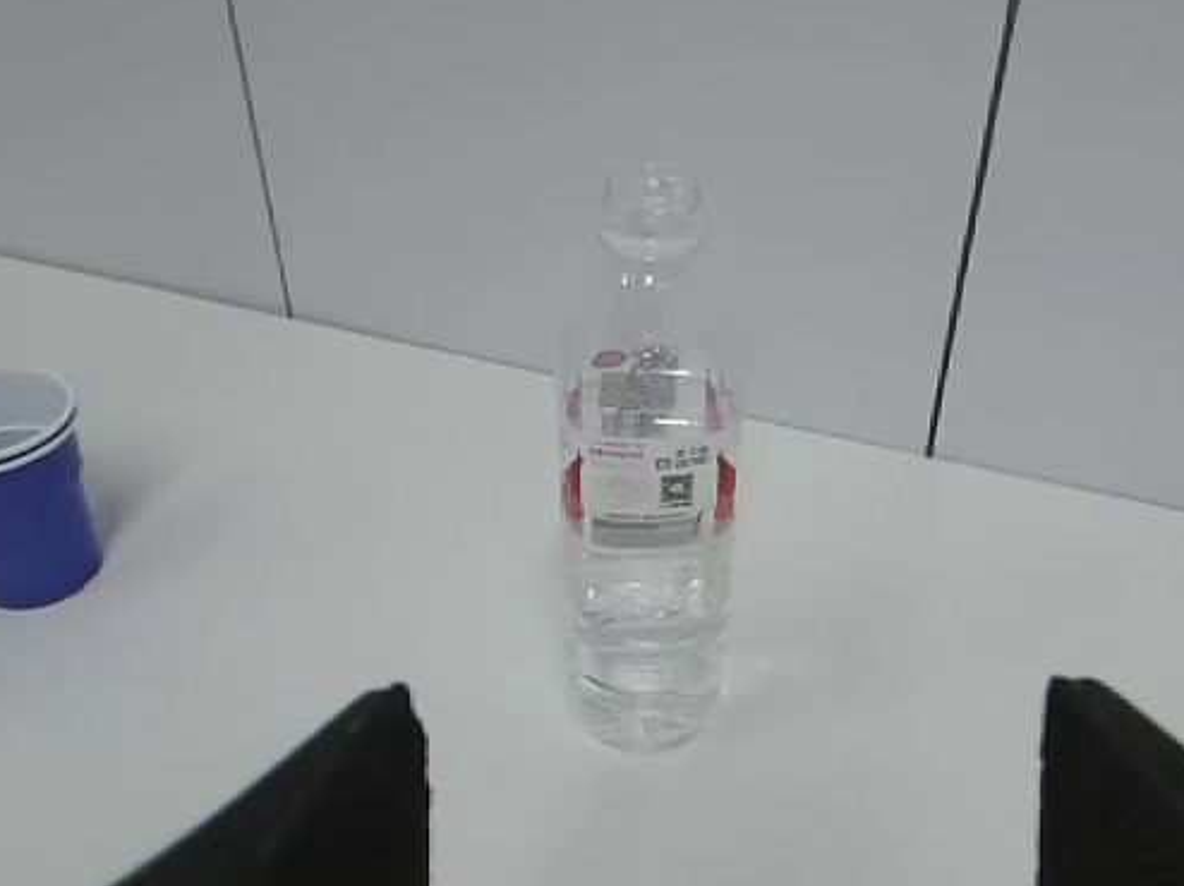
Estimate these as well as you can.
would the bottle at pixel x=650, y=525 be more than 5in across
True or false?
False
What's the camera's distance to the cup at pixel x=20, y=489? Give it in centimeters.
48.4cm
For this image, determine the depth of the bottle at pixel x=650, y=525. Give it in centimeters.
38.7cm
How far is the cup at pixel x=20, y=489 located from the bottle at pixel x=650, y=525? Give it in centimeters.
28.2cm
